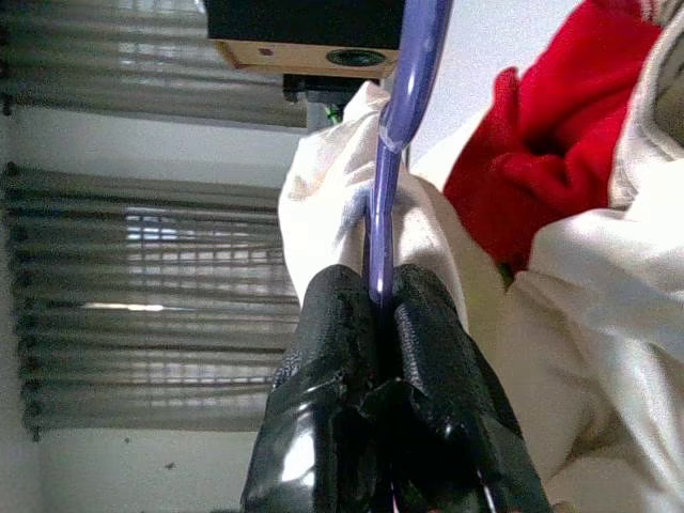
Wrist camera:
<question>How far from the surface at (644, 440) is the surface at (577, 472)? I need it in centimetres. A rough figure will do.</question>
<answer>3 cm.</answer>
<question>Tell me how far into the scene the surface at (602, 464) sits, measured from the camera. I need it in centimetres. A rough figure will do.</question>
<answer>14 cm.</answer>
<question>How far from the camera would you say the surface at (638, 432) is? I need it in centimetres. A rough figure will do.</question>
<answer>13 cm.</answer>
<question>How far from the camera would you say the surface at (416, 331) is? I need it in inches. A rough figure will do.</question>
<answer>3 in.</answer>
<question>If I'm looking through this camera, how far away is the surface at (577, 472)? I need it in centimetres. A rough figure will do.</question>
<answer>15 cm.</answer>
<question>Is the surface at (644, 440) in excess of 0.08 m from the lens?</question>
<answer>Yes.</answer>
